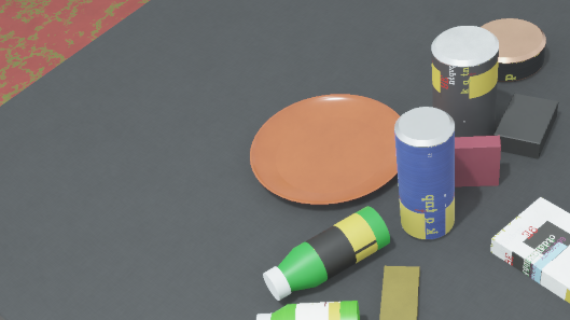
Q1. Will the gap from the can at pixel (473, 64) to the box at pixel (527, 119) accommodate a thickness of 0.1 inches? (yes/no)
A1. yes

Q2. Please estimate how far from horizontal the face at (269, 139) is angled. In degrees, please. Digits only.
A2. 22

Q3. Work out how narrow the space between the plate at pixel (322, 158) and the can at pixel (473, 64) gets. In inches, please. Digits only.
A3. 1.1

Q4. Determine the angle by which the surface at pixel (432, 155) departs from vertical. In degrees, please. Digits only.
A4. 0

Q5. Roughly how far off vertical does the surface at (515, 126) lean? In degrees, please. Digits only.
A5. 90

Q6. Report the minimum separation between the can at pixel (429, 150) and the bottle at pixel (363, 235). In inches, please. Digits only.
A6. 1.0

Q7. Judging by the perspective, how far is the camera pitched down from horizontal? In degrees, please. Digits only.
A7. 43

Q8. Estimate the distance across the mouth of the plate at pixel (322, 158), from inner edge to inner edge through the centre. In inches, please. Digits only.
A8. 6.9

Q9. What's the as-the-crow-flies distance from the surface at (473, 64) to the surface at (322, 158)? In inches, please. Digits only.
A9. 7.8

